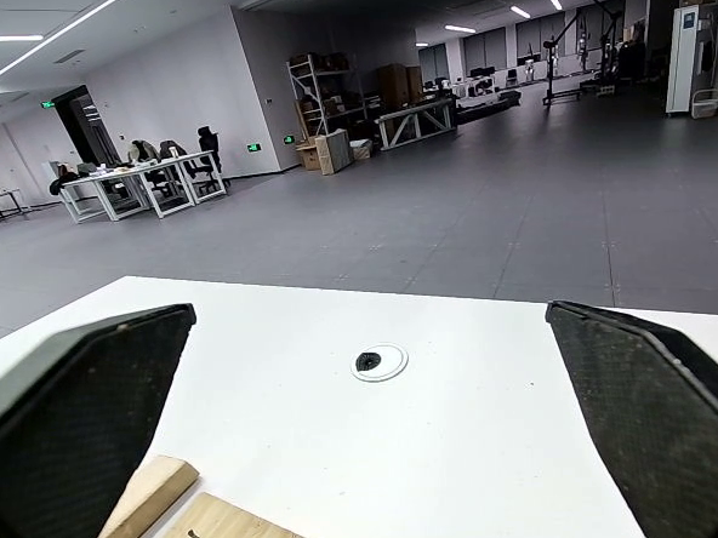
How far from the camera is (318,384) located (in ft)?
1.160

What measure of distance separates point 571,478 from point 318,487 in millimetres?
166

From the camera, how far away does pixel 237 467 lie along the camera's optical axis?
28.5cm

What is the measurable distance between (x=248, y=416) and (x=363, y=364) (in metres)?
0.119

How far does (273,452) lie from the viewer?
0.952 feet

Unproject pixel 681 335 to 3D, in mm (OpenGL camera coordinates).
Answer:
(55, -11, -62)

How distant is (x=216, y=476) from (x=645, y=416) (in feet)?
1.000

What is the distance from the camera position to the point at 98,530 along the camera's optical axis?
60 millimetres

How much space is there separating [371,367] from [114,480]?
0.305 meters

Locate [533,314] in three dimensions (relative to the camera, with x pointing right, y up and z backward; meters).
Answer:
(0.180, -0.047, -0.378)

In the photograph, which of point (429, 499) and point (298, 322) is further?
point (298, 322)

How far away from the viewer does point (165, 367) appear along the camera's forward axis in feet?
0.270

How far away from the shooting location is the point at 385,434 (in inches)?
11.10

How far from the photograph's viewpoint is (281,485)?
0.856ft

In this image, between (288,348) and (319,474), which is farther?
(288,348)

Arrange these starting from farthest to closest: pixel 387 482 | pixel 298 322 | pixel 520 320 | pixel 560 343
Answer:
pixel 298 322 → pixel 520 320 → pixel 387 482 → pixel 560 343

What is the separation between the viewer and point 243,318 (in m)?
0.520

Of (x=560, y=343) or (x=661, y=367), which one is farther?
(x=560, y=343)

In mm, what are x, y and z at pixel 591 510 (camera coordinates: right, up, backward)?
(132, -138, -200)

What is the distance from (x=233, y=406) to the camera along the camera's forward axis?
35.2 centimetres

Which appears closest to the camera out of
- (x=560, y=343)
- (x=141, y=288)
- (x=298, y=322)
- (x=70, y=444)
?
(x=70, y=444)

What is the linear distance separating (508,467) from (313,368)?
0.206 m

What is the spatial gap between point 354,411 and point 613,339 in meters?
0.270
